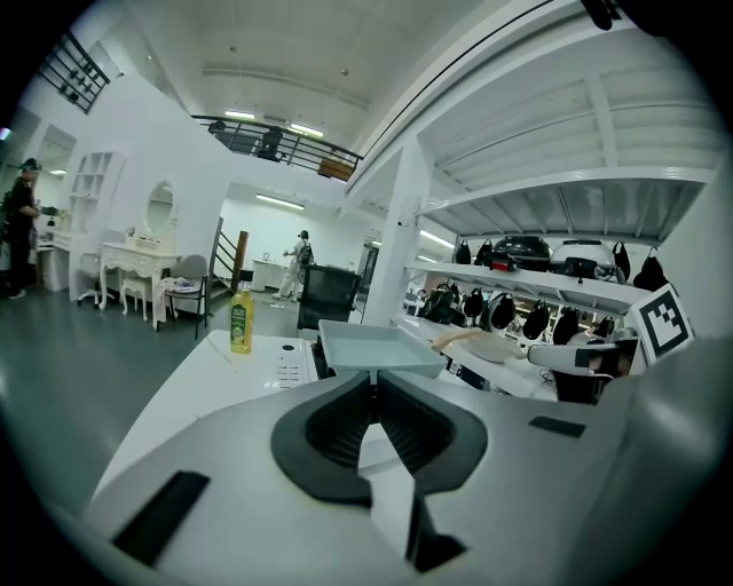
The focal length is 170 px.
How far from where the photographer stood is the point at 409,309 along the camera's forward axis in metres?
5.087

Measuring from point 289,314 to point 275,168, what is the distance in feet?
9.476

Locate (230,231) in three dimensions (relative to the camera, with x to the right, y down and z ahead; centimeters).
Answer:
(-314.5, -134.6, 323.5)

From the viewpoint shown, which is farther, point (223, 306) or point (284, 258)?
point (284, 258)

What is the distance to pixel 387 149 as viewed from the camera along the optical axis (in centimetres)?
181.3

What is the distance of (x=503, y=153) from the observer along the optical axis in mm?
1283

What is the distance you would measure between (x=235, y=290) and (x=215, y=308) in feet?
2.656

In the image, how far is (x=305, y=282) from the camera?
4.608ft

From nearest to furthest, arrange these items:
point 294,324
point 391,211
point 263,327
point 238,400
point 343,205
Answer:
point 238,400 → point 391,211 → point 263,327 → point 294,324 → point 343,205

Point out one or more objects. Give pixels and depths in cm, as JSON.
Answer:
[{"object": "pan", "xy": [372, 345], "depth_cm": 35.4}]

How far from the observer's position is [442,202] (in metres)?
1.023

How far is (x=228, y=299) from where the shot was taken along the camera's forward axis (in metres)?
2.549

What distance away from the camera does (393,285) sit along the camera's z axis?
52.83 inches

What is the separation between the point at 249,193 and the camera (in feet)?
10.752

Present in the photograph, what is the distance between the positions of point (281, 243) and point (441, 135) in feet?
12.537

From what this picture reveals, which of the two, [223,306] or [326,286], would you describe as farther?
[223,306]

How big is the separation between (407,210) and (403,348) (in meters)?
1.232

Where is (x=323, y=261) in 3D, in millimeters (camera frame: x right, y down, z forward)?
(-1155, -748, 4341)
